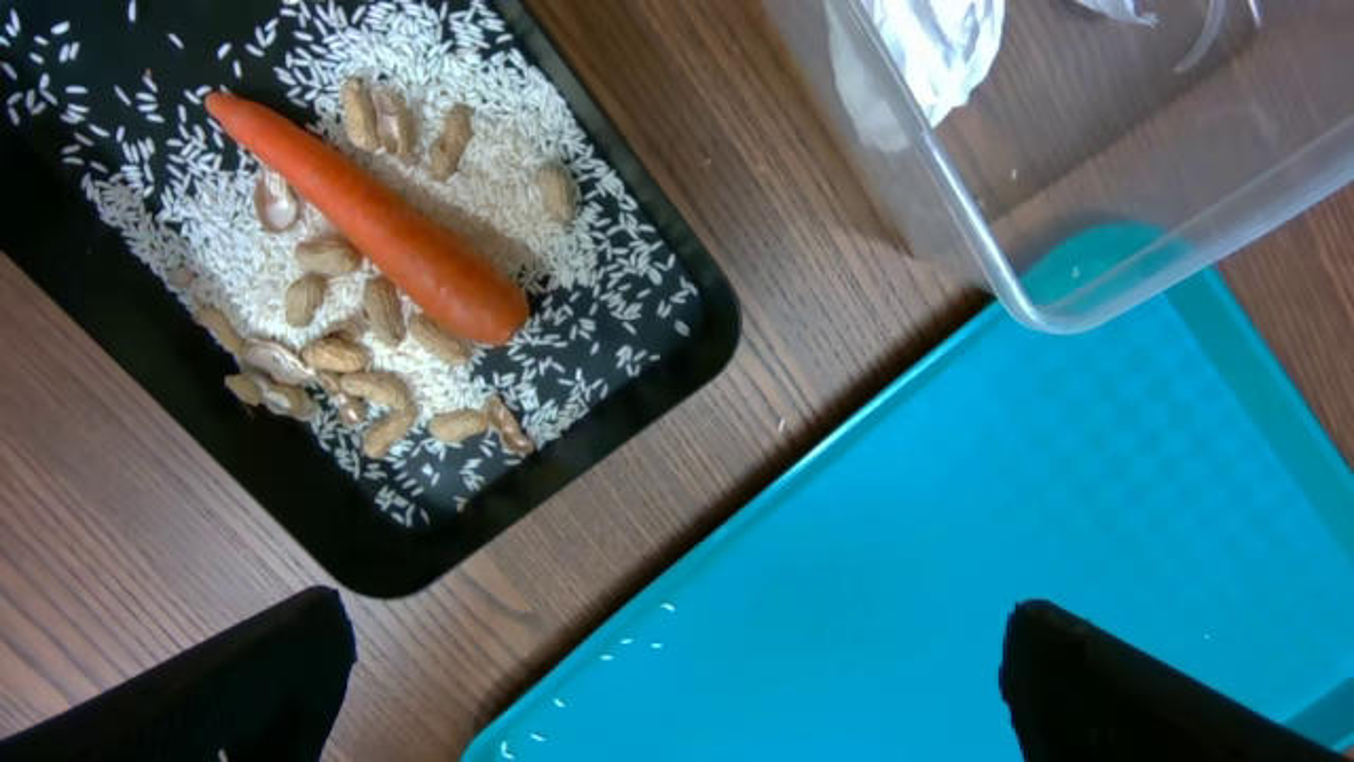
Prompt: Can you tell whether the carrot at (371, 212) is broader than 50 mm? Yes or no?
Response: No.

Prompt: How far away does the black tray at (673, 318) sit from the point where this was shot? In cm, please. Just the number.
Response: 28.1

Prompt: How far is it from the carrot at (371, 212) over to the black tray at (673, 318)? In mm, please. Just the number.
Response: 119

